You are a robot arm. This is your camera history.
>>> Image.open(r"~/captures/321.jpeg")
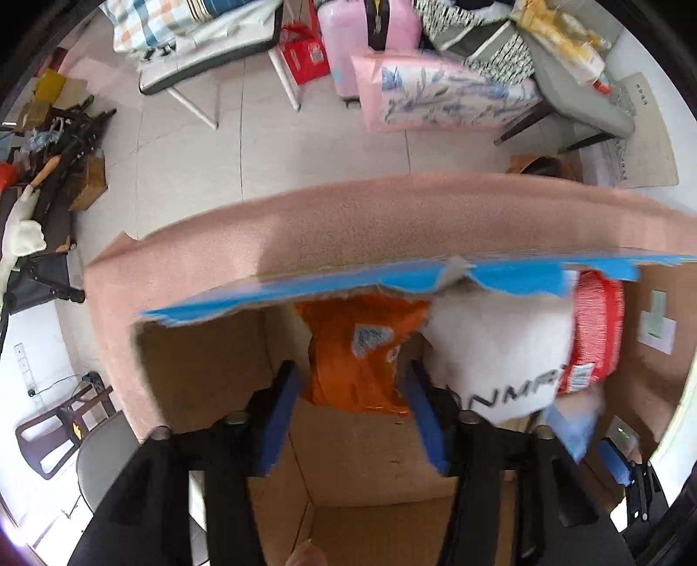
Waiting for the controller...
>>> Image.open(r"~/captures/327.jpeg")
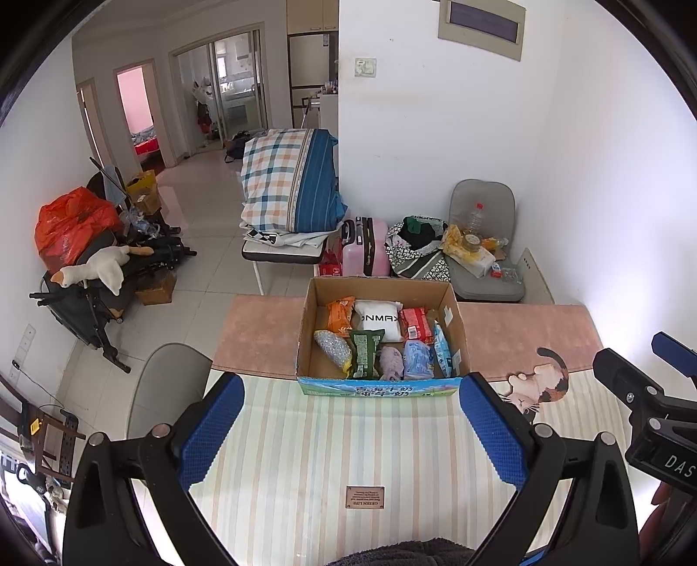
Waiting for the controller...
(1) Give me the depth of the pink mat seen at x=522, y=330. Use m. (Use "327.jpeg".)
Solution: 0.668 m
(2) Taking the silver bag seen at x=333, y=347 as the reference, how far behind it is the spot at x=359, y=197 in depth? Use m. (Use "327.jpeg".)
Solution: 0.743 m
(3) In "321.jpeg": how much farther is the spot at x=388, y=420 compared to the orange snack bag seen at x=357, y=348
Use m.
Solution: 0.068 m
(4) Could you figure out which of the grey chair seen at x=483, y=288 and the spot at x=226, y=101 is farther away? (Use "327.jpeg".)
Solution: The spot at x=226, y=101
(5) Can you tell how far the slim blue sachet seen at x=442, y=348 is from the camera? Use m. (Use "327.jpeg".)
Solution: 0.579 m
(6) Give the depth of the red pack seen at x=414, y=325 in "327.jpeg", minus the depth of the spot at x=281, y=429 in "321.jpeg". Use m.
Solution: 0.546 m
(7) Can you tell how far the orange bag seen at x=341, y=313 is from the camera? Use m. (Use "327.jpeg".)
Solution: 0.639 m
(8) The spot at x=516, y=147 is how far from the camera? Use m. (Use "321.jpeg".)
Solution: 0.757 m
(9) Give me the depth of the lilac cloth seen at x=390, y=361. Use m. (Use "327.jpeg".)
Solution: 0.564 m
